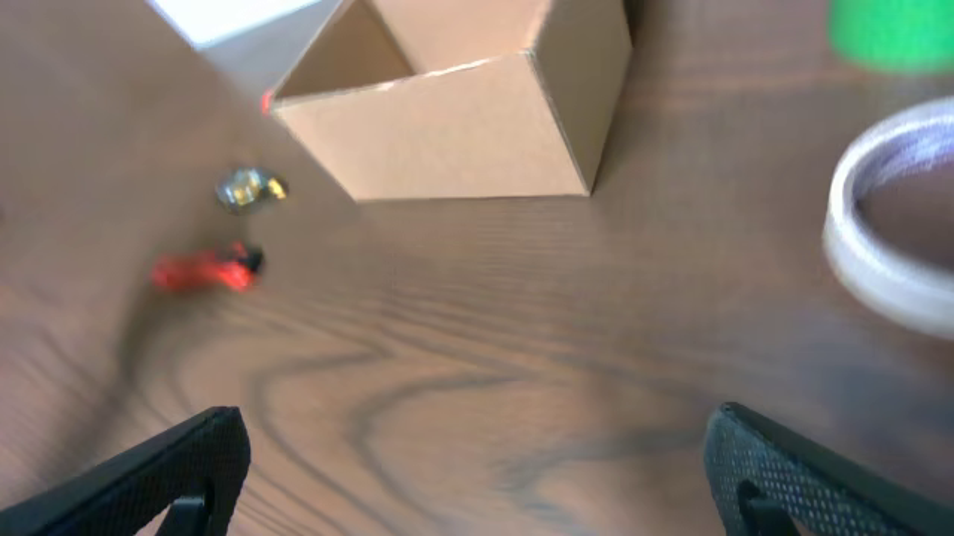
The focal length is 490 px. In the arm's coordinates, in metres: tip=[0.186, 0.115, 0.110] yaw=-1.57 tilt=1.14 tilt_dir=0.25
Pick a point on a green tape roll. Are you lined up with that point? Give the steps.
Green tape roll: at (892, 34)
Where the gripper would land, going straight down: (627, 533)
Offset right in the image ≈ 0.172 m
Offset up in the image ≈ 0.209 m
Image right, in the arm's axes = (cos(yaw), sin(yaw)) = (cos(-1.57), sin(-1.57)) = (0.001, -1.000)
Image up, in the arm's axes = (-sin(yaw), cos(yaw)) = (1.000, 0.001)
Move = offset right × image right + offset up × image up = 0.172 × (0.001, -1.000) + 0.209 × (1.000, 0.001) = (0.209, -0.172) m
Target = tip + move = (0.186, 0.115) + (0.209, -0.172) = (0.395, -0.057) m
Distance to move = √(0.209² + (-0.172)²) = 0.271 m
Lined up (within 0.02 m)? 0.271 ≥ 0.02, so no
